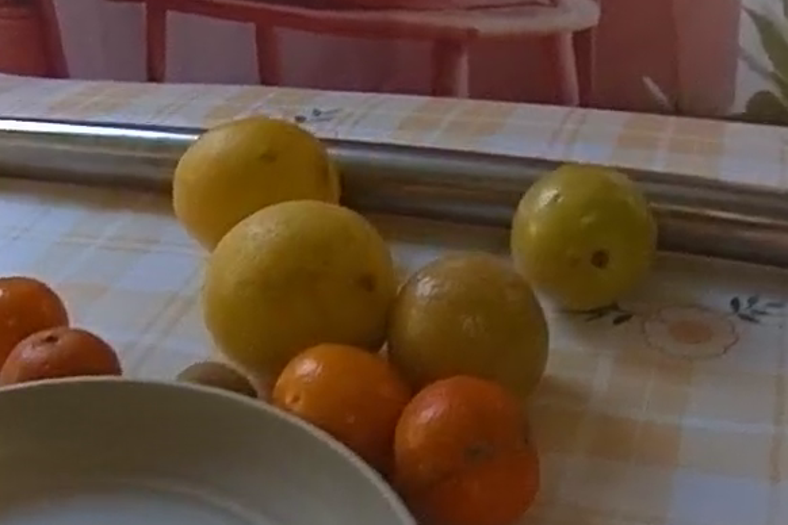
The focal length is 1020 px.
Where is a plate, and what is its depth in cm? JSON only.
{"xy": [29, 490], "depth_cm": 27.0}
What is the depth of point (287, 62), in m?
0.89
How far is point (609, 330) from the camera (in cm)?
32.6
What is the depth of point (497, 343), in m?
0.28
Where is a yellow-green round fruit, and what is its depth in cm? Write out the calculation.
Location: (586, 234)
Endpoints: (533, 184), (633, 284)
Size in pixels = sqrt((633 - 533)^2 + (284 - 184)^2) = 141 px
Actual size ≈ 4.6 cm
Distance = focal length * actual size / size in pixels = 1020 * 4.6 / 141 = 33.3 cm
